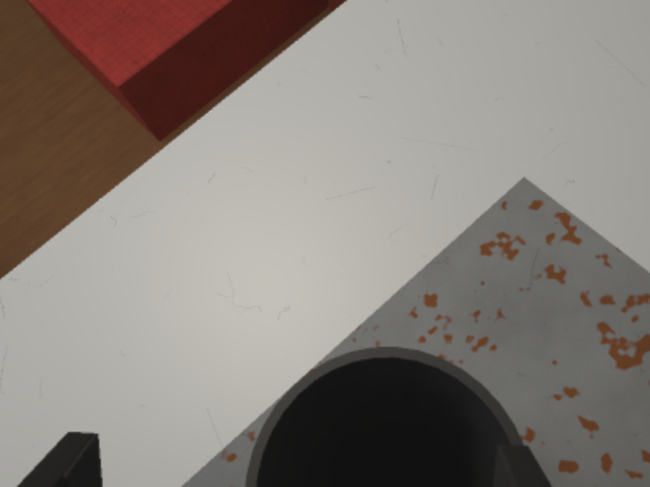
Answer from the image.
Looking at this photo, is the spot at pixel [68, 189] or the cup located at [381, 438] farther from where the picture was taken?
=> The spot at pixel [68, 189]
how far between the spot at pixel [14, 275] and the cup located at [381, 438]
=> Roughly 22.5 centimeters
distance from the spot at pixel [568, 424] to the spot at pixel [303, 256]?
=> Roughly 14.7 centimeters
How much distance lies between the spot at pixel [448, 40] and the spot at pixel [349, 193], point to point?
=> Roughly 11.9 centimeters
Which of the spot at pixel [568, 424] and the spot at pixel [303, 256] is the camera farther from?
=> The spot at pixel [303, 256]
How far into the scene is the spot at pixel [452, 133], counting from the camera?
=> Roughly 31.6 centimeters
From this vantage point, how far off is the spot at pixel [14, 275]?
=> Roughly 33.1 centimeters
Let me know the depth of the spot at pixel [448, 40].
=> Roughly 34.5 centimeters
